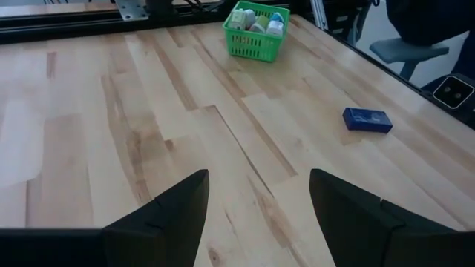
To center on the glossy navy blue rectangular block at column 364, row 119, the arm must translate right.
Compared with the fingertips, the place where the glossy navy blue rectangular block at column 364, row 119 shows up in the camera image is higher.
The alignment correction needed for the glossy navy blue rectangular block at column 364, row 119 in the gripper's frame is 0.169 meters right and 0.041 meters down.
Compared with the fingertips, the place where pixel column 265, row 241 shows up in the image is lower.
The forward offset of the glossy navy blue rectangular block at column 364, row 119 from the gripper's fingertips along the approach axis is 0.237 meters.
